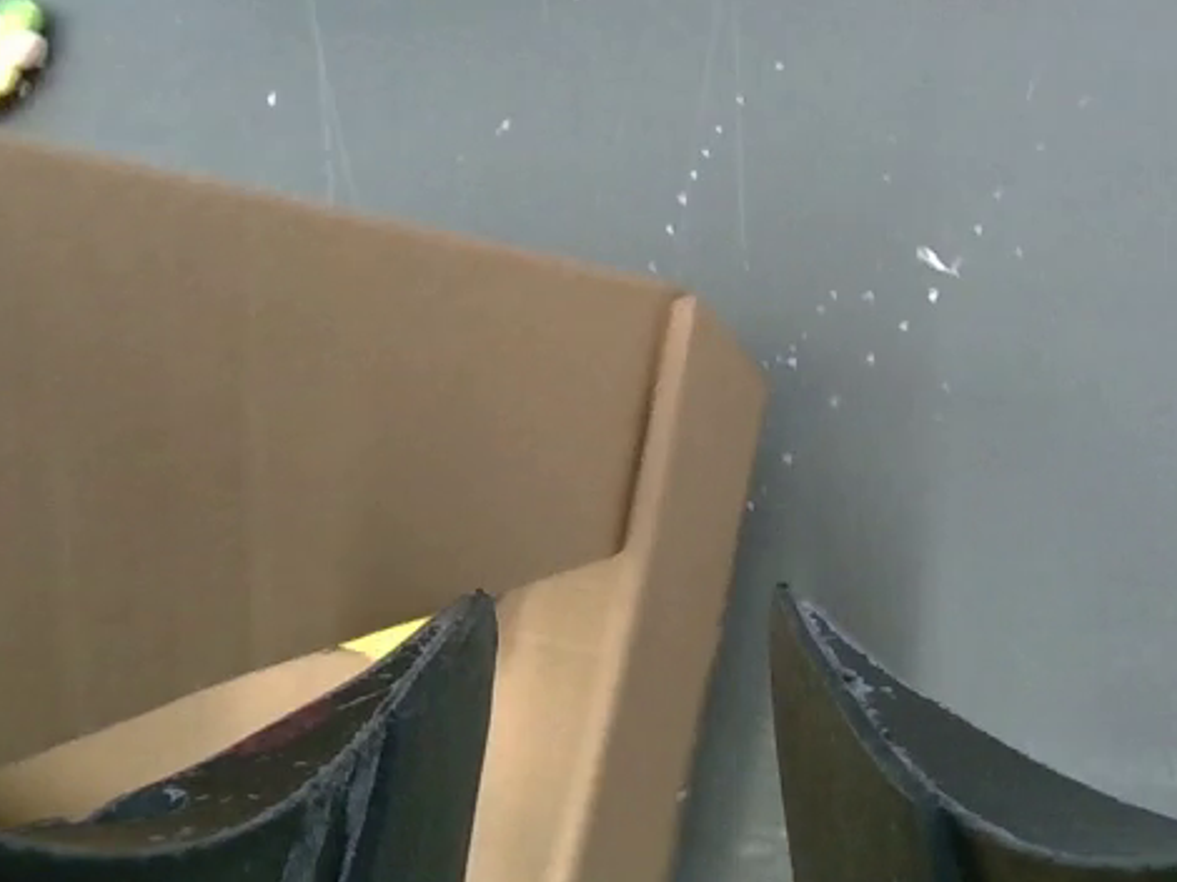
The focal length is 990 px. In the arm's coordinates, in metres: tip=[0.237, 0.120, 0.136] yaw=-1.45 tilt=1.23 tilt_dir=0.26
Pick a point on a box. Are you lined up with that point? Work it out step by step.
Box: pixel (351, 457)
Where the gripper would land if lowered vertically: (805, 697)
Gap right in the image ≈ -0.033 m
Gap up in the image ≈ 0.020 m
Image right, in the arm's axes = (cos(yaw), sin(yaw)) = (cos(-1.45), sin(-1.45)) = (0.121, -0.993)
Image up, in the arm's axes = (-sin(yaw), cos(yaw)) = (0.993, 0.121)
Move = gap right * image right + gap up * image up = -0.033 * (0.121, -0.993) + 0.020 * (0.993, 0.121) = (0.016, 0.035) m
Target = tip + move = (0.237, 0.120) + (0.016, 0.035) = (0.253, 0.155) m
Length of the move = sqrt(0.016^2 + 0.035^2) = 0.038 m
Lined up (within 0.02 m)? 0.038 >= 0.02, so no
